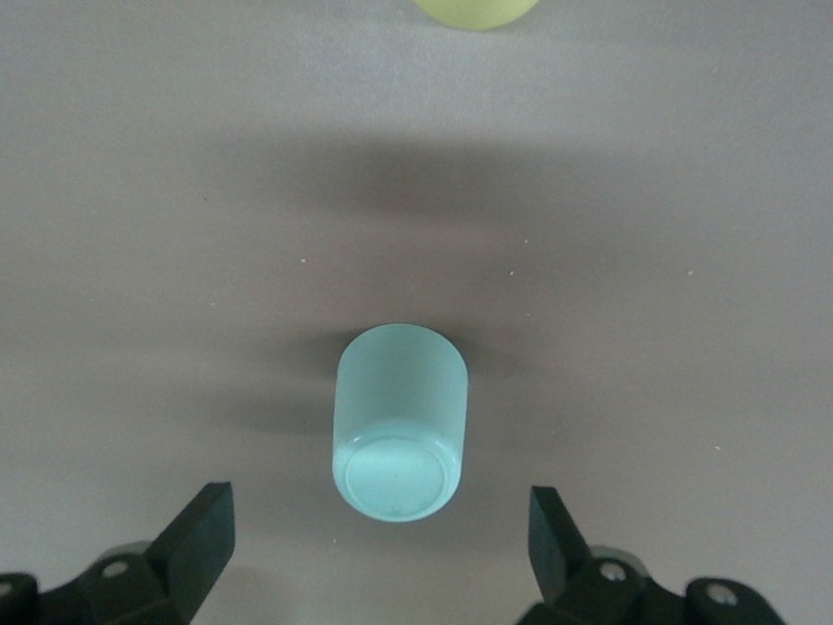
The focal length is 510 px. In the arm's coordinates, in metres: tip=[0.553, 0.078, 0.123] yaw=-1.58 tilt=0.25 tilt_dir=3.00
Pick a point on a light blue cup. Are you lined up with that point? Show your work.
Light blue cup: at (404, 378)
Where the gripper would land: (398, 395)
Offset right in the image ≈ 0.002 m
Offset up in the image ≈ 0.000 m
Image right, in the arm's axes = (cos(yaw), sin(yaw)) = (cos(-1.58), sin(-1.58)) = (-0.009, -1.000)
Image up, in the arm's axes = (-sin(yaw), cos(yaw)) = (1.000, -0.009)
Move = offset right · image right + offset up · image up = 0.002 · (-0.009, -1.000) + 0.000 · (1.000, -0.009) = (0.000, -0.002) m
Goal = tip + move = (0.553, 0.078) + (0.000, -0.002) = (0.553, 0.076) m
Distance to move = √(0.000² + (-0.002)²) = 0.002 m
Lined up (within 0.02 m)? 0.002 < 0.02, so yes
